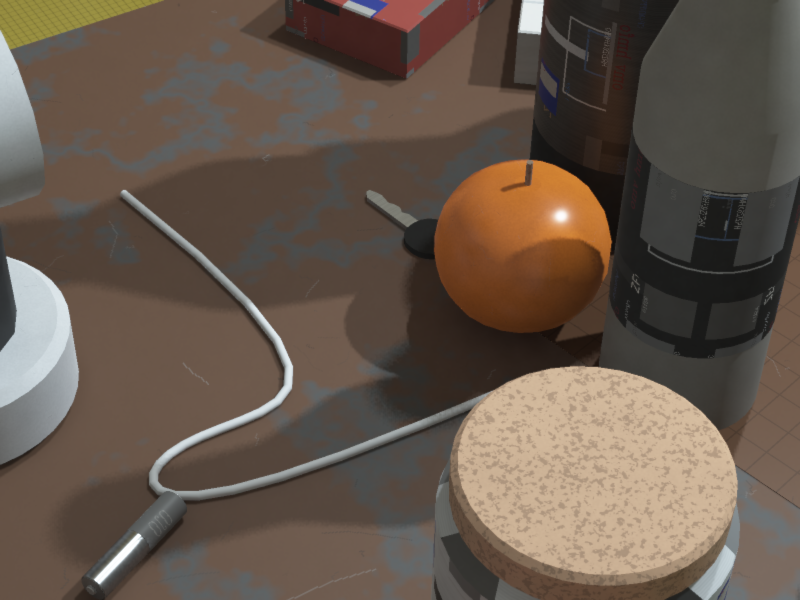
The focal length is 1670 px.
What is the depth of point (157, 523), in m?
0.564
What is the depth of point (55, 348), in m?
0.590
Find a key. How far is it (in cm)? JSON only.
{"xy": [413, 227], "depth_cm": 68.6}
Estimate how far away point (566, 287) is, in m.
0.611
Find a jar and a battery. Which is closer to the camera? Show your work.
Jar: at (585, 494), depth ≈ 45.5 cm
Battery: at (134, 545), depth ≈ 55.7 cm
Compare the depths: 45.5 < 55.7
Closer: jar
